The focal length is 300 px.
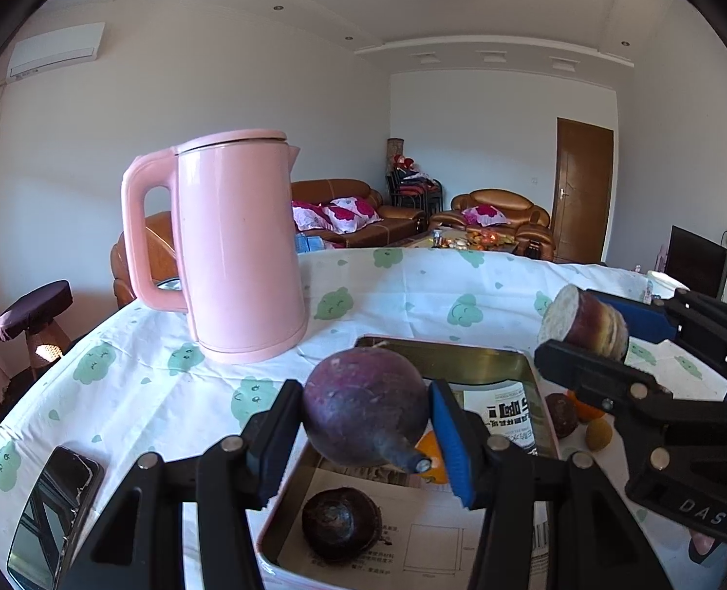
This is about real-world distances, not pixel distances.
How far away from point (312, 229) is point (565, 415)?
2.210 m

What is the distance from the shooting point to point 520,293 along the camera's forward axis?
409 millimetres

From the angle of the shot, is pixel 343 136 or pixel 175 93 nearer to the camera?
pixel 175 93

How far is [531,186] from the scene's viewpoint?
11.449ft

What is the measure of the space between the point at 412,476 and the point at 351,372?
0.119 metres

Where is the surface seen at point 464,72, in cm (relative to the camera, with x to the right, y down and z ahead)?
(148.3, -335.9, 333.8)

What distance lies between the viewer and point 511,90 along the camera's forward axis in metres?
3.121

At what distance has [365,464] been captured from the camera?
93mm

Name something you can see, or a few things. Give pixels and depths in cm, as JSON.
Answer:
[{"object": "round purple fruit", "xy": [364, 410], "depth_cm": 9.2}]

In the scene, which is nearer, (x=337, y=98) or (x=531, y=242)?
(x=531, y=242)

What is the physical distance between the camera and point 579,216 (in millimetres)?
3278

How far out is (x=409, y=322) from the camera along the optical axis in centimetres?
36.5

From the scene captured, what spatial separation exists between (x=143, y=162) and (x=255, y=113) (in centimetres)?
279.1

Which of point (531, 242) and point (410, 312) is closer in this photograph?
point (410, 312)

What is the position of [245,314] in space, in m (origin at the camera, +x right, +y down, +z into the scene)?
(-0.116, 0.019, 0.276)

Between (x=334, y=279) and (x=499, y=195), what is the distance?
376.4 cm

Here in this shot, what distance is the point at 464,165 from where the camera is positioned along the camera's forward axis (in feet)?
12.762

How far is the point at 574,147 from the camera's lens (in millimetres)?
2978
